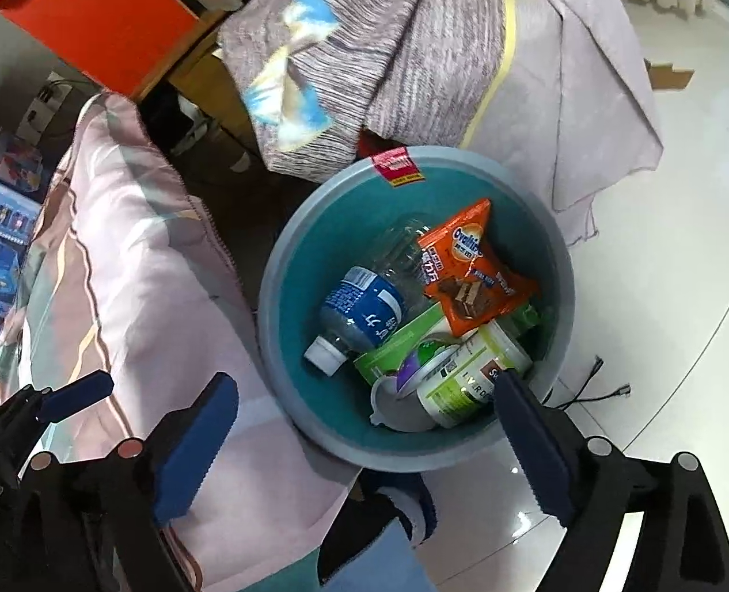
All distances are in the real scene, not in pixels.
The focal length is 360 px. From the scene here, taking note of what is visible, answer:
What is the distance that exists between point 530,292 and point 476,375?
8.1 cm

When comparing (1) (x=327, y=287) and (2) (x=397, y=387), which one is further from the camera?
(1) (x=327, y=287)

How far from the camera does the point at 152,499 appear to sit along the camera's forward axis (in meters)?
0.060

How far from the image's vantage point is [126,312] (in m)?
0.263

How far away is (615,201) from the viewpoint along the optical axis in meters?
0.548

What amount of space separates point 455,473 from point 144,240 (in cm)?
59.3

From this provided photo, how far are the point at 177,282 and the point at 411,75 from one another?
0.243 meters

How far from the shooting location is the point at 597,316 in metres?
0.527

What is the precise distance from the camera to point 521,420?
90 mm

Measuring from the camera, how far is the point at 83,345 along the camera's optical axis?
0.302 meters

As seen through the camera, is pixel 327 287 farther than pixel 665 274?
No

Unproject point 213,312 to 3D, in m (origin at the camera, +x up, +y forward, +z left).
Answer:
(-0.012, 0.239, 0.109)

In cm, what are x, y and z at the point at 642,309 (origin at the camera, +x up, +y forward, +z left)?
(-3.1, 48.9, -49.5)

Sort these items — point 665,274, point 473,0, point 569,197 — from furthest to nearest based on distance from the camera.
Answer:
point 665,274
point 569,197
point 473,0

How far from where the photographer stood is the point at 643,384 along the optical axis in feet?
1.507

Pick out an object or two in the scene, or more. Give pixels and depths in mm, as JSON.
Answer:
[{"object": "wrapper", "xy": [472, 269], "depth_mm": 247}]

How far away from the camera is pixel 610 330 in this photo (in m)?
0.511

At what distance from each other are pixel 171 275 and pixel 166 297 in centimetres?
2.0
